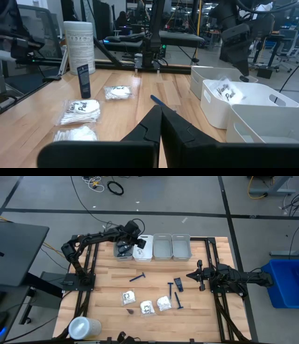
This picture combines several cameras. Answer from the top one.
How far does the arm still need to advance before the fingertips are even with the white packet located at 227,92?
Approximately 29.8 centimeters
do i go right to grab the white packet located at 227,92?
Yep
